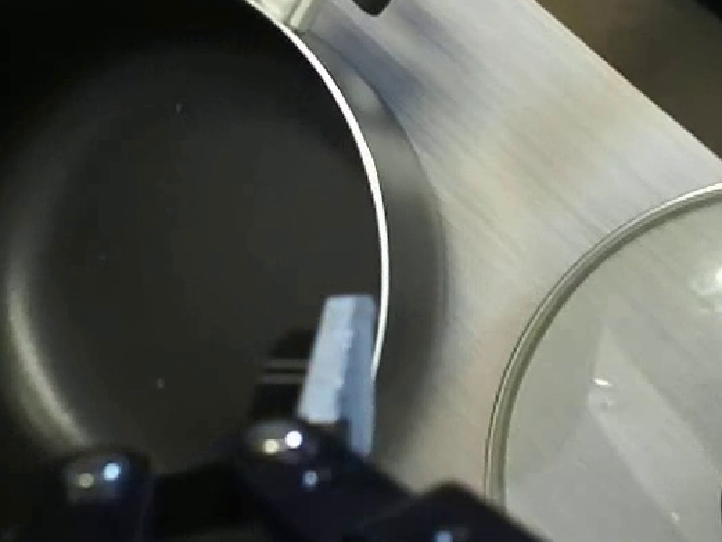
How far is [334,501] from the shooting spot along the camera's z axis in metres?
0.107

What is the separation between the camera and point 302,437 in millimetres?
117

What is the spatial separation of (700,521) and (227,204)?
0.827 feet

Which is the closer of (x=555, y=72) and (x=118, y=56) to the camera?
(x=555, y=72)

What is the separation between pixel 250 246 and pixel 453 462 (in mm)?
137

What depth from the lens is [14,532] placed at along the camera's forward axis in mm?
450

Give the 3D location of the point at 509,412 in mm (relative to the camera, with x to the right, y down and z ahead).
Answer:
(64, 60, 432)

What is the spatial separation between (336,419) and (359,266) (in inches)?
13.20

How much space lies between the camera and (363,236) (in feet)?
1.502

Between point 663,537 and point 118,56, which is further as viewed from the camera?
point 118,56

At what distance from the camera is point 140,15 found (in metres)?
0.433

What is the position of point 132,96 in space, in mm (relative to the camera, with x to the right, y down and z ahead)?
(-107, -83, 488)

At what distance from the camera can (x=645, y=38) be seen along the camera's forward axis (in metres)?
1.160

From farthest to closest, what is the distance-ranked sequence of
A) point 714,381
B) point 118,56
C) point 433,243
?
point 118,56 → point 433,243 → point 714,381

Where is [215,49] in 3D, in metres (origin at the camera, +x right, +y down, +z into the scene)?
(-0.064, -0.099, 0.456)

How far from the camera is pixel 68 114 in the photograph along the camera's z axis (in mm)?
490

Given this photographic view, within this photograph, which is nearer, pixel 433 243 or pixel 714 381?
pixel 714 381

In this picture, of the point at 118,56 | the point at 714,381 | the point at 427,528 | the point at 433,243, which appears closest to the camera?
the point at 427,528

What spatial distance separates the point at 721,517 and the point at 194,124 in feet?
0.961

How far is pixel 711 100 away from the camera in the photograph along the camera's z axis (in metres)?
1.131

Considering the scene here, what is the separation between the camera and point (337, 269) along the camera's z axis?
1.519 feet

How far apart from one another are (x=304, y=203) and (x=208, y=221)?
5.0 centimetres

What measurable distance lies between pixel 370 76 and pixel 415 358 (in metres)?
0.129
